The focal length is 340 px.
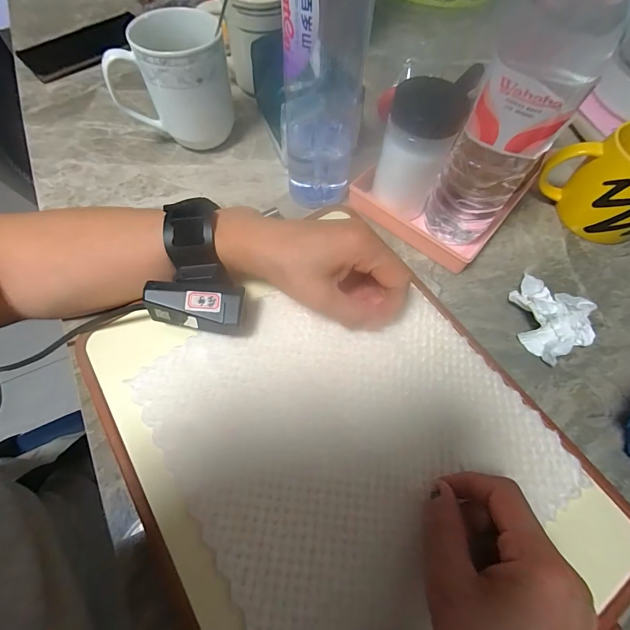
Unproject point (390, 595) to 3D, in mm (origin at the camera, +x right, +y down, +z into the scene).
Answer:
(44, 162, 195)

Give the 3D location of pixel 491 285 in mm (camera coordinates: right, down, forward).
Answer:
(167, -28, 320)

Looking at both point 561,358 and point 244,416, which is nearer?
point 244,416

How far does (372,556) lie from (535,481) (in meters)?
0.117

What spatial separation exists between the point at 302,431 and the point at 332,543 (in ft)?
0.222

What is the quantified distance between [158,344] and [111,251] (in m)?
0.075

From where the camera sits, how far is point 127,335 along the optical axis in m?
0.266

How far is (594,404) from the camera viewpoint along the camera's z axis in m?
0.271

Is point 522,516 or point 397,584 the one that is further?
point 397,584

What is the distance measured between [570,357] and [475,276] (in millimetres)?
104

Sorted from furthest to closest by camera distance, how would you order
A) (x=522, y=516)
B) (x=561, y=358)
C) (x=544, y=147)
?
(x=561, y=358) > (x=544, y=147) > (x=522, y=516)

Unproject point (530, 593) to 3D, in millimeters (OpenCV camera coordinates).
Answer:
(92, 119, 145)

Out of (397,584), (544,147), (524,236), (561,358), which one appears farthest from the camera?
(524,236)

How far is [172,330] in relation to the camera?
0.875 feet

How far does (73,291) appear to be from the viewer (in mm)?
254

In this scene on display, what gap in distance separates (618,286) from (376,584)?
0.338 metres

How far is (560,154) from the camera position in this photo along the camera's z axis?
324mm

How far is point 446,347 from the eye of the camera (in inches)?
10.41

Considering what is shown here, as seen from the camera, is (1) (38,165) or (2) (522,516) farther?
(1) (38,165)

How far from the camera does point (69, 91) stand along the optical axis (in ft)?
1.369

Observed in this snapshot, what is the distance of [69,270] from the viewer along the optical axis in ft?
0.811

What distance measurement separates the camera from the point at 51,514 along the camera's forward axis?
305mm

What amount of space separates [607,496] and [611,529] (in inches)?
0.74
